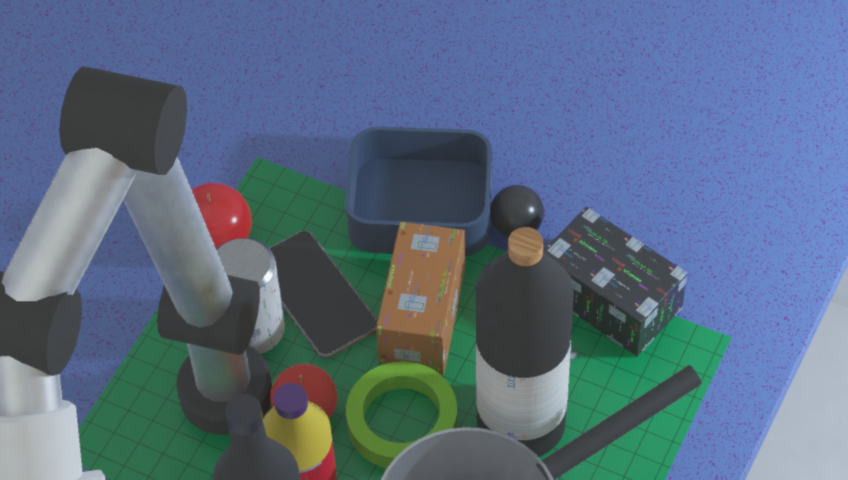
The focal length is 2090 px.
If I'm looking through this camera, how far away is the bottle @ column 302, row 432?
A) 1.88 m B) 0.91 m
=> A
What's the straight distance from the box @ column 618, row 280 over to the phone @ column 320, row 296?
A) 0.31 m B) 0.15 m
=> A
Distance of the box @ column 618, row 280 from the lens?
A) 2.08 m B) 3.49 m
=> A
